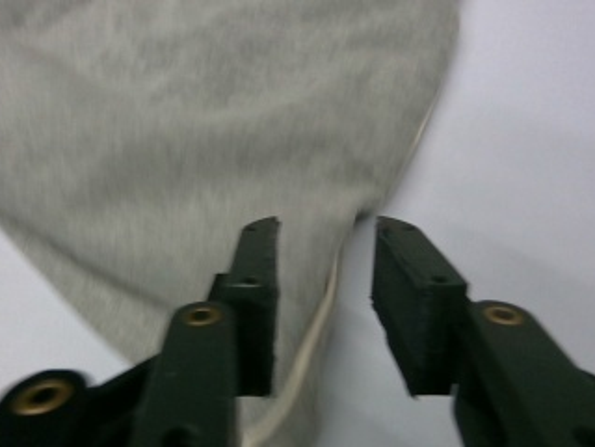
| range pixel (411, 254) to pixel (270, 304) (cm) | 3.0 |
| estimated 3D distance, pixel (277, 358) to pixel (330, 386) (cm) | 2.4 |
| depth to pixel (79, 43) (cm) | 23.4 |
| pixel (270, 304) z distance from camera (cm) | 7.3 |
